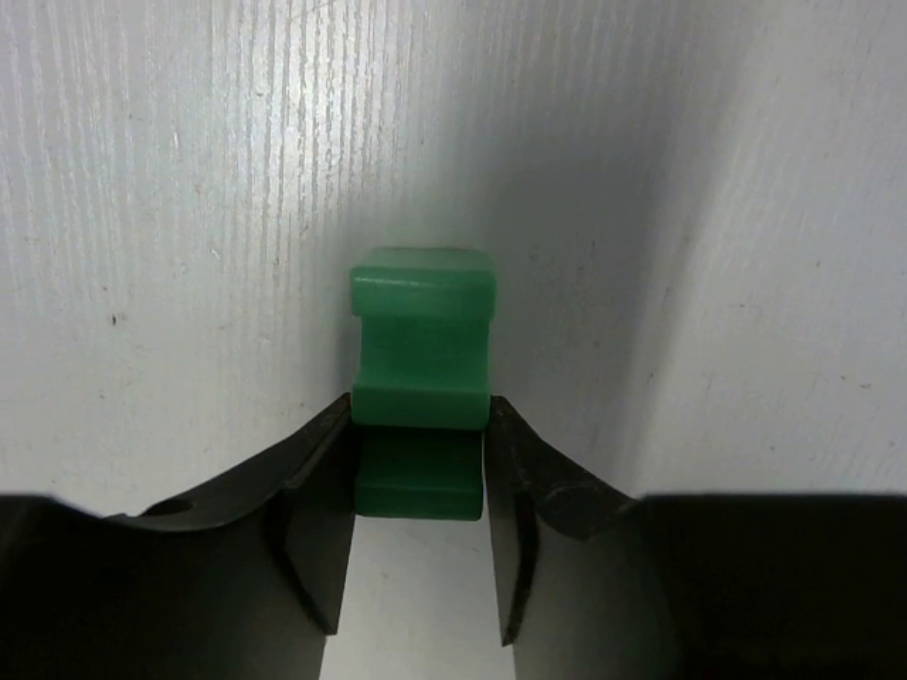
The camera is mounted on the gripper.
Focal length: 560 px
Where along the depth axis is the green block at <417, 473>, counting from the camera? I need it in mm. A rough figure will do.
126 mm.
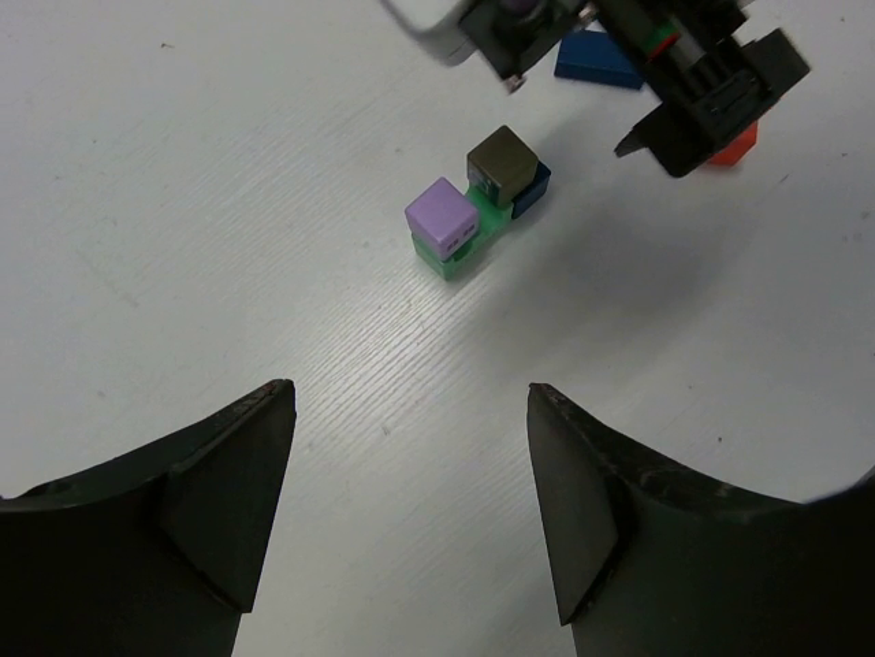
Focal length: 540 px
Where along the depth axis is the purple cube at <442, 218>, counting from the camera? I need it in mm. A rough figure will do.
292 mm.
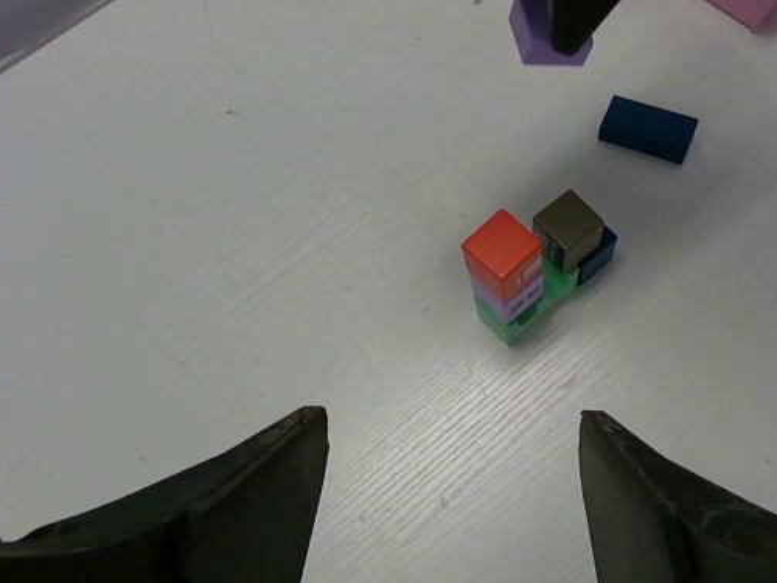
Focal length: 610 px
Where along the depth axis is the dark blue block at <636, 126>, counting from the camera? I need it in mm. A rough figure will do.
406 mm.
